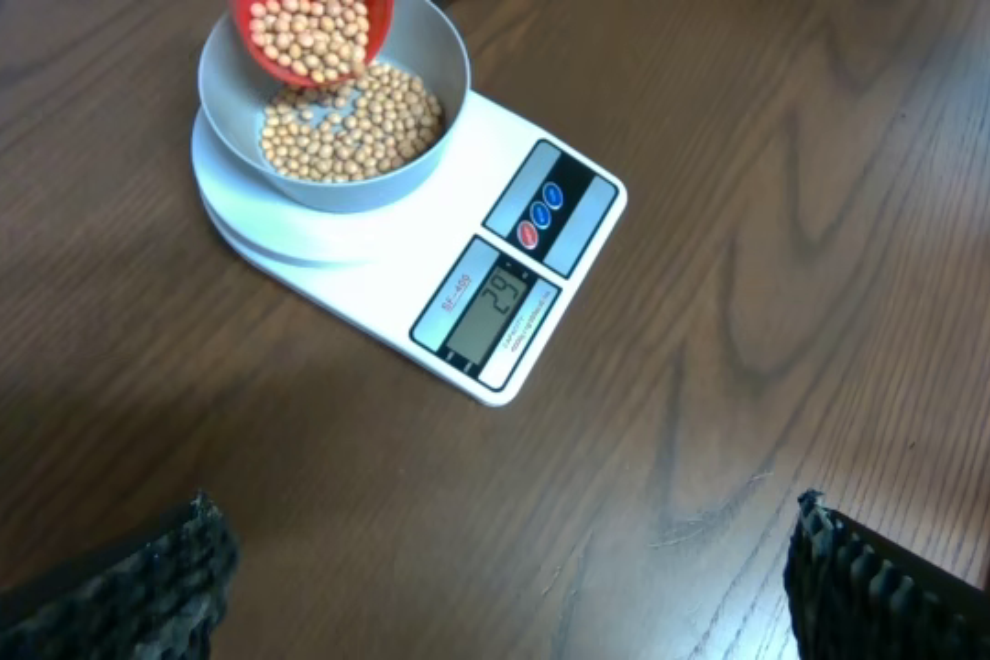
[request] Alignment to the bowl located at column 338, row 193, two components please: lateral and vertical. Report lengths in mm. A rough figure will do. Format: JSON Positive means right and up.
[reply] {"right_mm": -80, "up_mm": 10}
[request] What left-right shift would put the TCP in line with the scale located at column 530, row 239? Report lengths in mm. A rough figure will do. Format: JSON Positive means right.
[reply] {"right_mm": 8}
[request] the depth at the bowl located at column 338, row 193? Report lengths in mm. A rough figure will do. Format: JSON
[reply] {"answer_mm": 268}
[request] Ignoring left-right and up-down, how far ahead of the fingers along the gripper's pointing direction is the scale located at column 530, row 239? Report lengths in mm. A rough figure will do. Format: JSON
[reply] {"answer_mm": 244}
